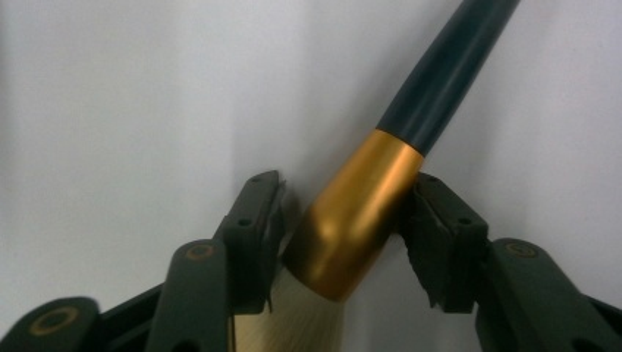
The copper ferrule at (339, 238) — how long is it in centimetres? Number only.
4.6
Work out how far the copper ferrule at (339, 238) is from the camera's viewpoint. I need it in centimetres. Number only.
8.4
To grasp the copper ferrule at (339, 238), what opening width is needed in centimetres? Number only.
2.0
